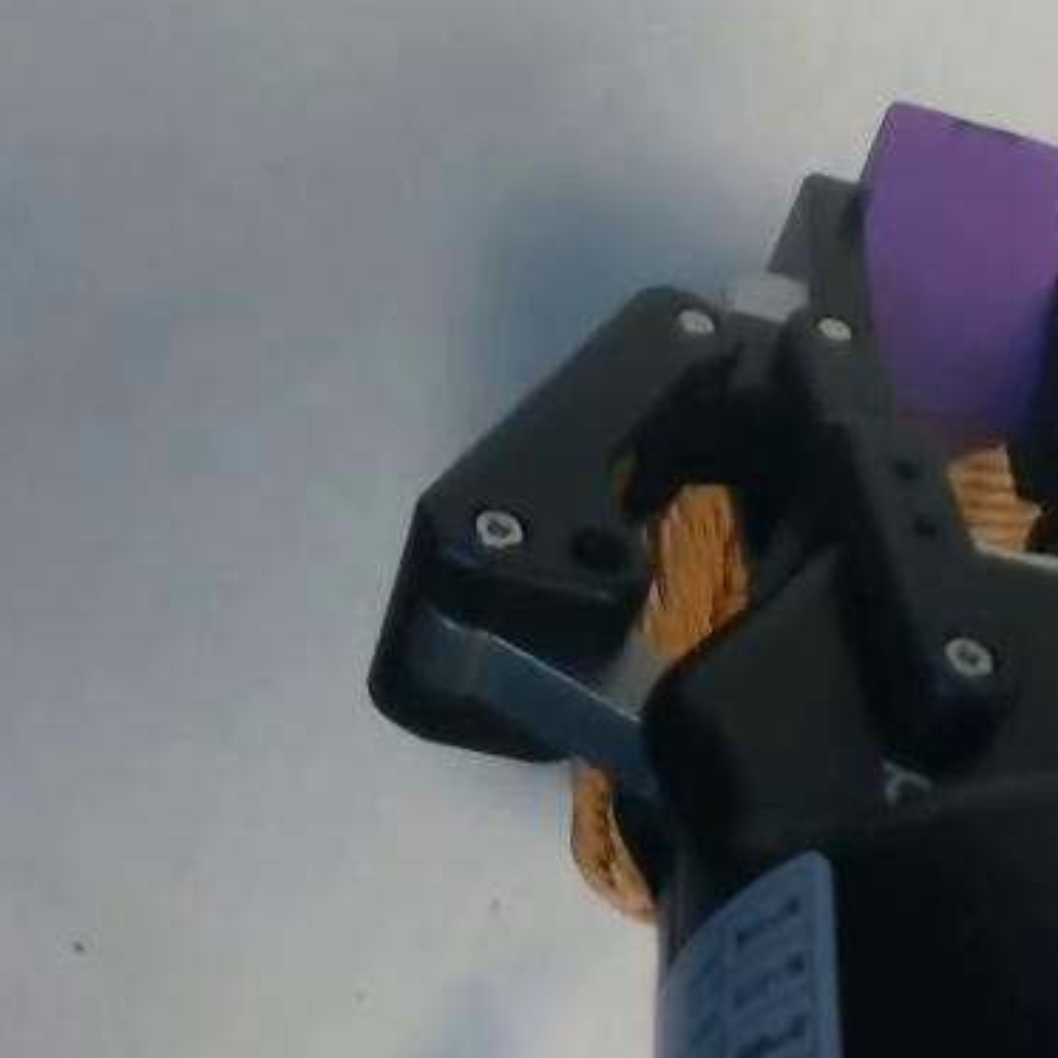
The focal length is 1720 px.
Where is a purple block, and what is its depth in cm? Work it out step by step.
Pixel: (965, 259)
Edges: (863, 257), (1049, 296)
Apparent size = √((1049 − 863)² + (296 − 257)²) = 190 px
Real size ≈ 2.4 cm
Distance = focal length × real size ÷ apparent size = 1720 × 2.4 ÷ 190 = 21.7 cm
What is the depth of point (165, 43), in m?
0.354
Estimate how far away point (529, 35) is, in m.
0.354
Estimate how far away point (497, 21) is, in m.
0.351
